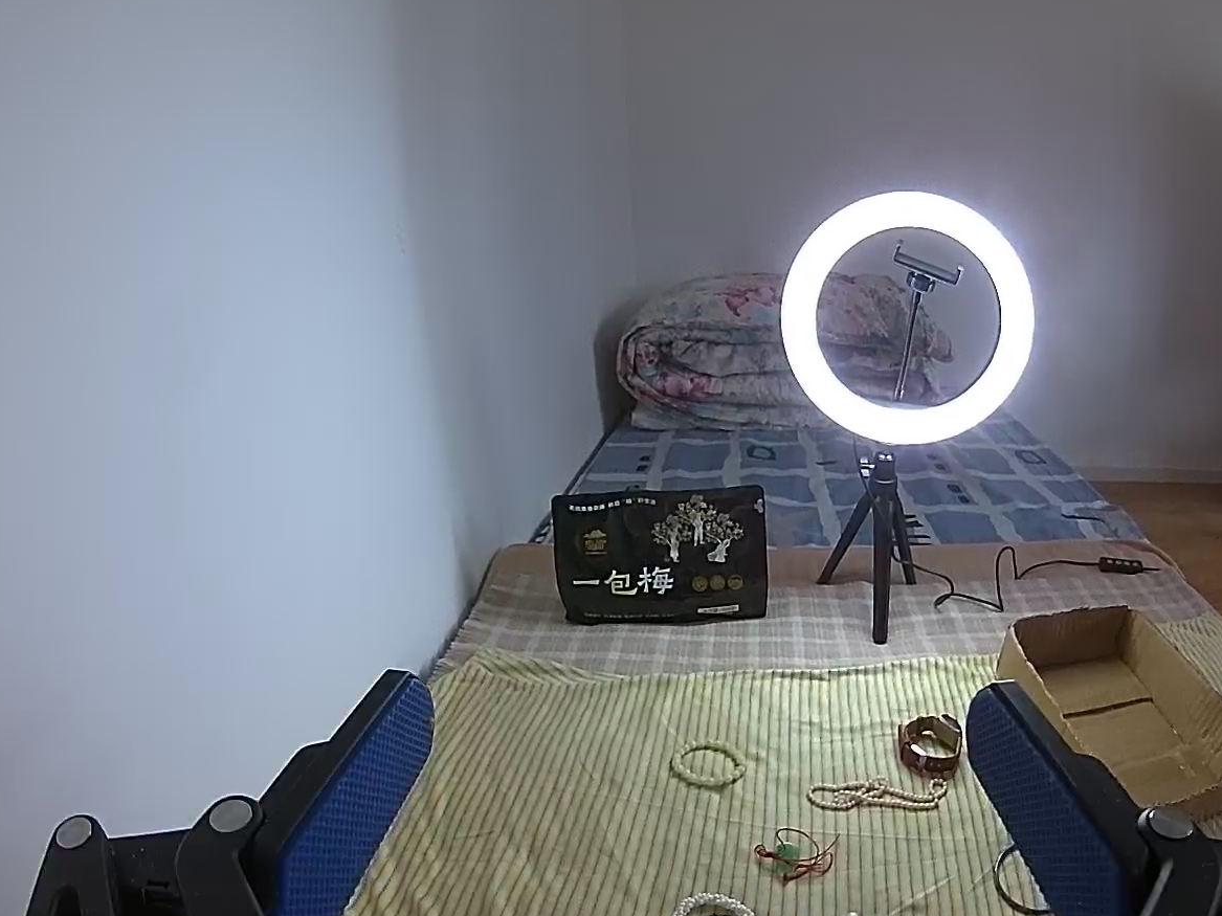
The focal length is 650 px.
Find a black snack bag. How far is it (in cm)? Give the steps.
Pixel: (660, 556)
Edge pixels: (552, 560), (767, 552)
Size in pixels = √((767 − 552)² + (560 − 552)²) = 215 px
Actual size ≈ 23.8 cm
Distance = focal length × actual size ÷ size in pixels = 650 × 23.8 ÷ 215 = 72.0 cm
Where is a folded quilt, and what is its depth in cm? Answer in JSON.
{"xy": [700, 350], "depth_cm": 136.8}
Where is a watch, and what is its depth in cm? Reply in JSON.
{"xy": [932, 743], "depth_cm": 52.0}
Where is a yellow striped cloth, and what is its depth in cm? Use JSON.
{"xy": [534, 881], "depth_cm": 40.2}
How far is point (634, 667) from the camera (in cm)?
64.9
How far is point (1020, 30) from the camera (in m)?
1.335
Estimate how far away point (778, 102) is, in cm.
152.4
